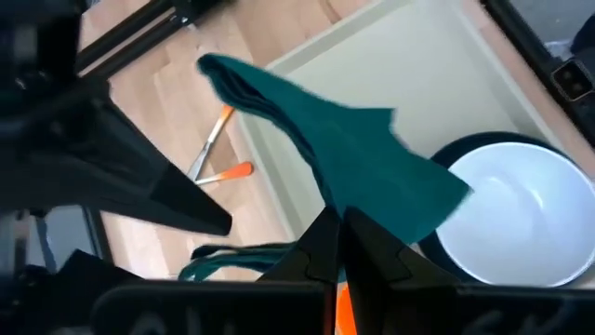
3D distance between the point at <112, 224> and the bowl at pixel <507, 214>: 24.5 inches
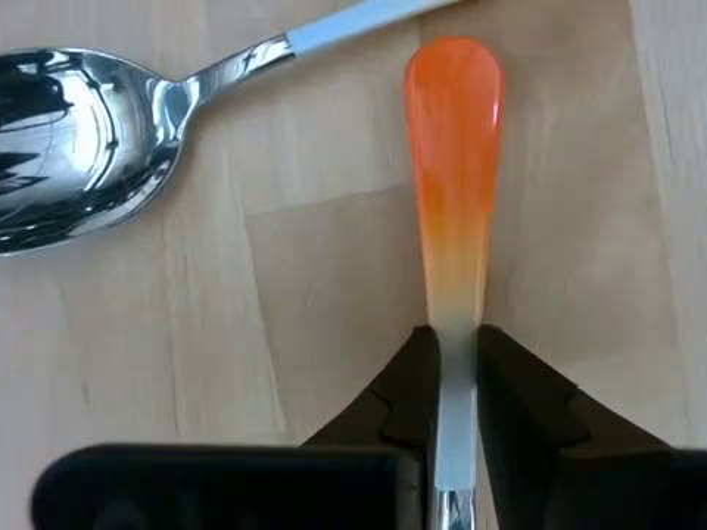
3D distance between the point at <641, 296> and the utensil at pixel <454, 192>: 2.0 inches
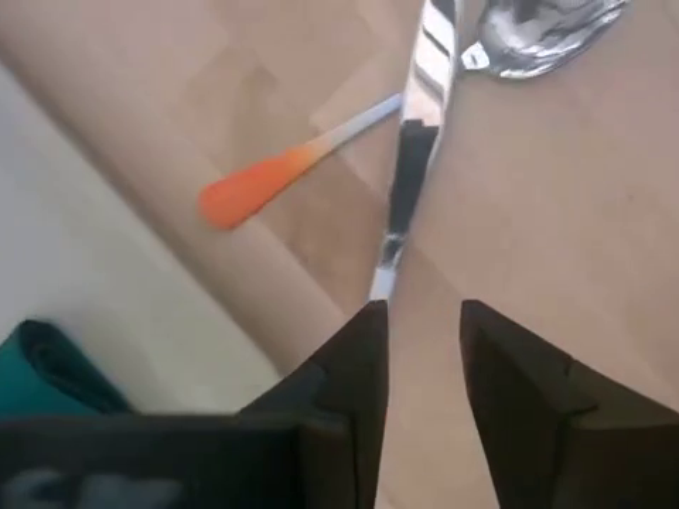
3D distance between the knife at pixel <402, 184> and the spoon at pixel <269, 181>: 2.4 inches
